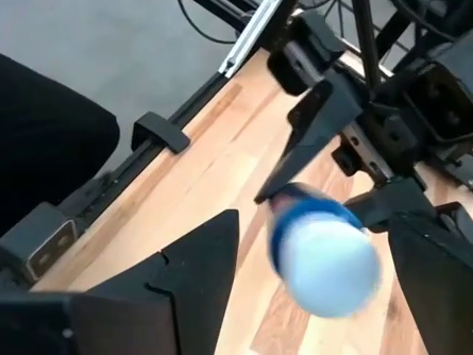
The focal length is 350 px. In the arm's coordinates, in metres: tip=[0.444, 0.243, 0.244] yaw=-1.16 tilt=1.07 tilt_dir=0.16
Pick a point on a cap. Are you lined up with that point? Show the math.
Cap: at (314, 251)
Going straight down, the gripper lands at: (315, 223)
Gap right in the picture ≈ -0.006 m
Gap up in the picture ≈ -0.014 m
Picture right, in the arm's axes = (cos(yaw), sin(yaw)) = (cos(-1.16), sin(-1.16)) = (0.399, -0.917)
Picture up, in the arm's axes = (-sin(yaw), cos(yaw)) = (0.917, 0.399)
Move = gap right × picture right + gap up × picture up = -0.006 × (0.399, -0.917) + (-0.014) × (0.917, 0.399) = (-0.015, 0.000) m
New position = tip + move = (0.444, 0.243) + (-0.015, 0.000) = (0.429, 0.243) m
Length of the move = √((-0.015)² + 0.000²) = 0.015 m
Lined up (within 0.02 m)? 0.015 < 0.02, so yes
